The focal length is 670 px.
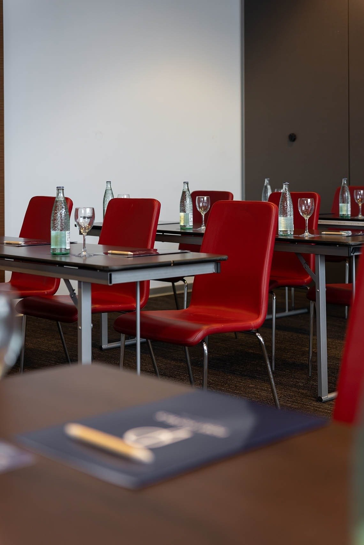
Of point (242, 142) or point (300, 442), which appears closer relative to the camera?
point (300, 442)

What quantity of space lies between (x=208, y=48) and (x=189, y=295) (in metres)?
2.64

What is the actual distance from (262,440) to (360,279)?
1.76 ft

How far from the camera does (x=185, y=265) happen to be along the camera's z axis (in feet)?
8.39

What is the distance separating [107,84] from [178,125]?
0.94 metres

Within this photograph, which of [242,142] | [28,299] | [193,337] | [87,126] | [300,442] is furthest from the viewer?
[242,142]

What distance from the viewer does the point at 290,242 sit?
3297mm

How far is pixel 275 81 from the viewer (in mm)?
7113

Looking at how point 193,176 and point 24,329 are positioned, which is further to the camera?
point 193,176

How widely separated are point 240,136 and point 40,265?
5209 millimetres

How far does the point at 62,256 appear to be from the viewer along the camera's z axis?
105 inches

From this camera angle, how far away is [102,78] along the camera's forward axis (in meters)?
6.19

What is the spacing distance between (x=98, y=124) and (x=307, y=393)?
3.69 meters

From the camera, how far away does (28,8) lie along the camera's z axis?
561 centimetres

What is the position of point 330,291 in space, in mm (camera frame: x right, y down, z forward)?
(763, 95, 3449)

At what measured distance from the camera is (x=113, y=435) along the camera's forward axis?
731 millimetres

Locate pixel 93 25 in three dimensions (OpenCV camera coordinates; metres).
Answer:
(-0.80, -2.24, 6.09)

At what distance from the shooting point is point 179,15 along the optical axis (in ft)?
22.3

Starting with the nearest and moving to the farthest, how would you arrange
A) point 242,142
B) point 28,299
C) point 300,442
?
point 300,442 < point 28,299 < point 242,142

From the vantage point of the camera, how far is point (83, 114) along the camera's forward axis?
6.07 metres

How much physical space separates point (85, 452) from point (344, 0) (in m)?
6.58

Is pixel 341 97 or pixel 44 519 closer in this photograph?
pixel 44 519

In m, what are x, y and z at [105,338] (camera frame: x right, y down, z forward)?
(-0.51, 0.44, 4.46)
